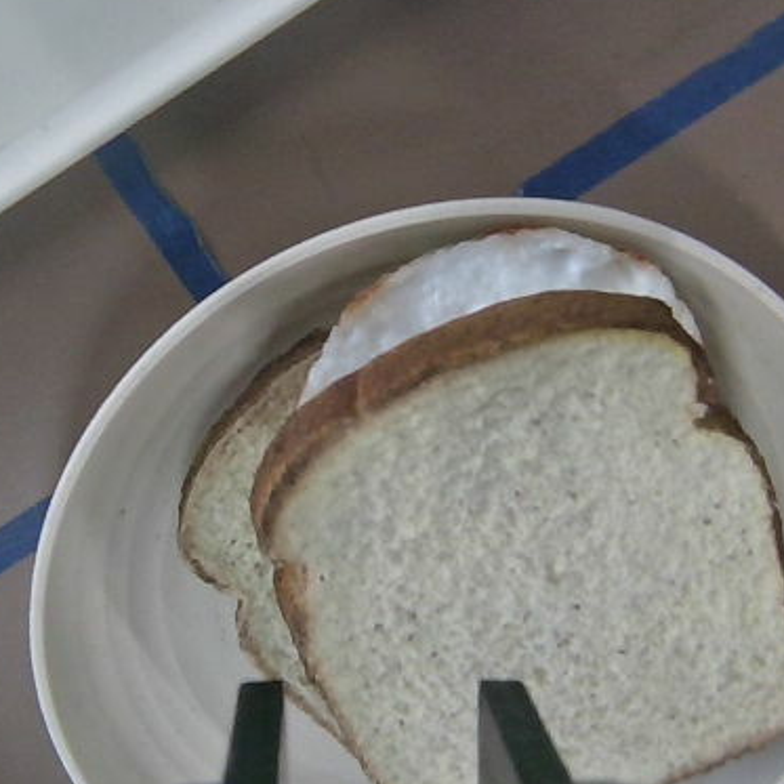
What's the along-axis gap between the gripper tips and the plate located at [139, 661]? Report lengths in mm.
~77 mm.
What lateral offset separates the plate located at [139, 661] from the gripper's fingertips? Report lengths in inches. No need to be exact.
Left by 2 in.
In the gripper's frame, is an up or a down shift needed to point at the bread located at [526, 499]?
Up.
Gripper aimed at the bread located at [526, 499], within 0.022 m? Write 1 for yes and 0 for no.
0
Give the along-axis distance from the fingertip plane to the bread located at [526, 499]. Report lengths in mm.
~34 mm.
